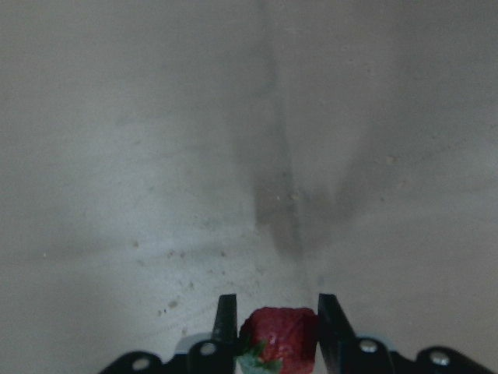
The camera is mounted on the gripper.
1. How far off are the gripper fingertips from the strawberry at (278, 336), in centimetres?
Approximately 2.6 cm
